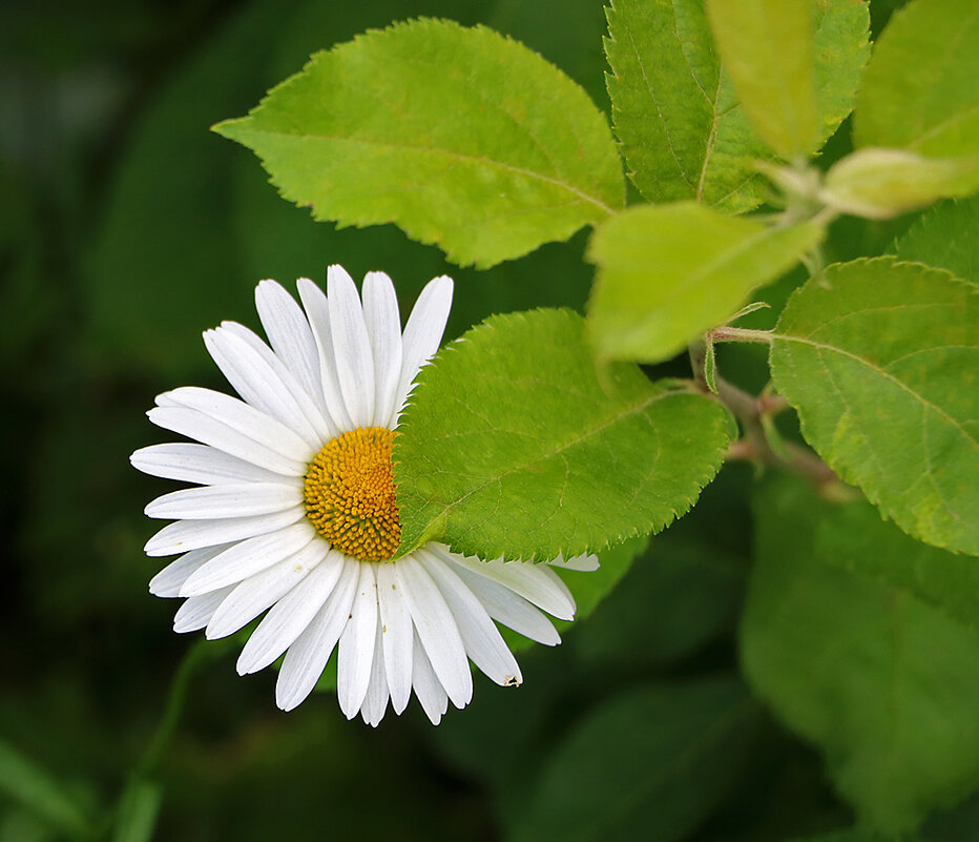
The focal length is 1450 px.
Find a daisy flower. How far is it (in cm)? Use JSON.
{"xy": [330, 512], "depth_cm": 18.0}
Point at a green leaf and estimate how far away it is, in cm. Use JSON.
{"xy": [438, 142], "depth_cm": 15.7}
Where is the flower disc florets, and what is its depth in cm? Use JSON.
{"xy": [355, 494], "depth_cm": 17.8}
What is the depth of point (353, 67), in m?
0.155
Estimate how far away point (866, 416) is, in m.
0.150
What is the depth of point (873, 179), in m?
0.131
